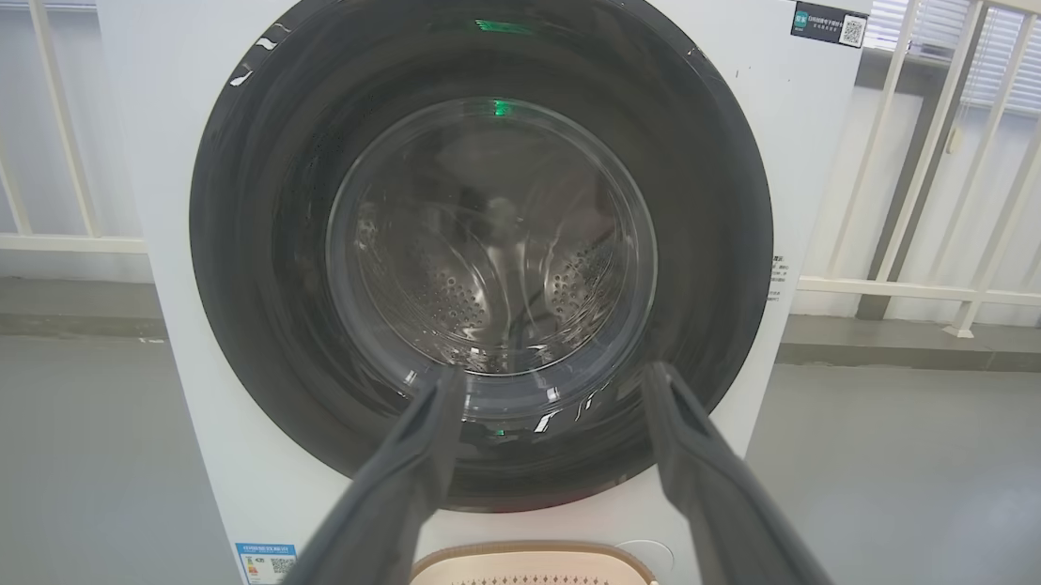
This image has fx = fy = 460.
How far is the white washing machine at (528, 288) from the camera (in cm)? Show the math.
Physical span ≈ 59.2 cm
Edges: (158, 288), (793, 288)
Span in the image = 793 - 158 = 635 px
Distance from the camera = focal length * physical span / span in the image = 460 * 59.2 / 635 = 42.9 cm
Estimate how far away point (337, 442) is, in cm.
42.9
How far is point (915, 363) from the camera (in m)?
1.351
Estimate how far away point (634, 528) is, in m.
0.544
